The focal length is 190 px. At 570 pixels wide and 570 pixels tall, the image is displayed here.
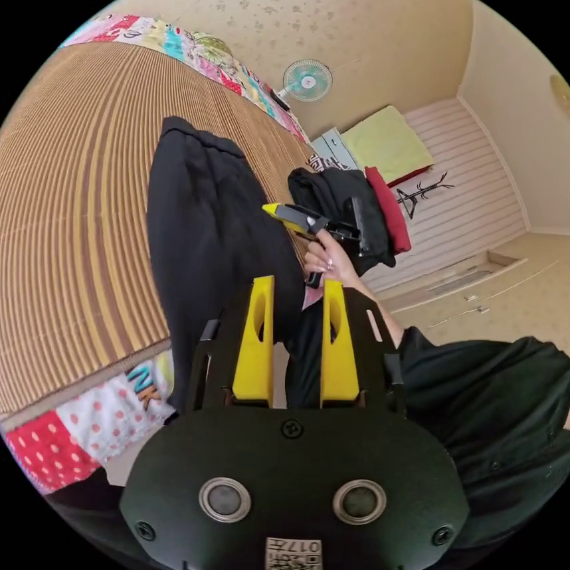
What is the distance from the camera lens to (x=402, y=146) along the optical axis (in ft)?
5.187

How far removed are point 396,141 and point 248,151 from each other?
225.5 cm

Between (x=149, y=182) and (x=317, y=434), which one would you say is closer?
(x=317, y=434)

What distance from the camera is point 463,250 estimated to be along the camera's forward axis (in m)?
1.828

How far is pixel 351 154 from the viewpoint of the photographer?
1.811 meters

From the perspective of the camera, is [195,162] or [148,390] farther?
[195,162]

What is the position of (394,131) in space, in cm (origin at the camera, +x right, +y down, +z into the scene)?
(128.4, -186.1, 155.5)

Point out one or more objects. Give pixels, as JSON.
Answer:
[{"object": "black long sleeve", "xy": [212, 236]}]

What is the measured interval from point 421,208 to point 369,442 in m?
2.807

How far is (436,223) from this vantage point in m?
1.916

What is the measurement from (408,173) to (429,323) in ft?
5.690

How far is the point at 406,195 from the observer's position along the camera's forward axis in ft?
6.382

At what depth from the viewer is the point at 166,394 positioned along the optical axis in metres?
0.167

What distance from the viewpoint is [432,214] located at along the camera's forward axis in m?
1.901

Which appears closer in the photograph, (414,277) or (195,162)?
(195,162)

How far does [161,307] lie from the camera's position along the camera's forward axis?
17.9 centimetres

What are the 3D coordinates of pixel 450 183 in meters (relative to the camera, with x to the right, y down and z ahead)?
(2.116, -1.330, 1.620)
